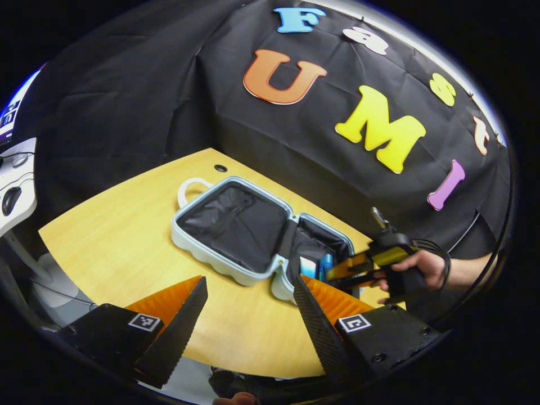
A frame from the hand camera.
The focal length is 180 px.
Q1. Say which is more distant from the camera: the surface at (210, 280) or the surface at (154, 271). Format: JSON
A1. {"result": "surface at (210, 280)"}

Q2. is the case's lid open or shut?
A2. The lid is open.

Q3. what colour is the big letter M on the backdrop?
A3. The letter M is yellow.

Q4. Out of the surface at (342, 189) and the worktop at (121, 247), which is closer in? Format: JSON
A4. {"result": "worktop at (121, 247)"}

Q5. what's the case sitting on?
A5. a light wooden table

